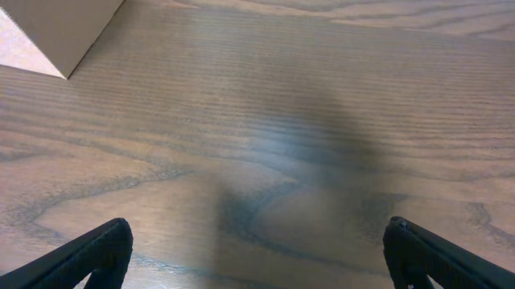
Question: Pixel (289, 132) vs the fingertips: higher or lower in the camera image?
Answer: higher

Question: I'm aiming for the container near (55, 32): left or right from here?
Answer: left

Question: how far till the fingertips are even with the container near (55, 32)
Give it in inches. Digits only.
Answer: 5.8

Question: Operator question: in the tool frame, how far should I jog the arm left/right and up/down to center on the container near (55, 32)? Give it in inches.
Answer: 6.2 left, 2.6 up

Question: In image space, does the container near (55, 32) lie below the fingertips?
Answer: no

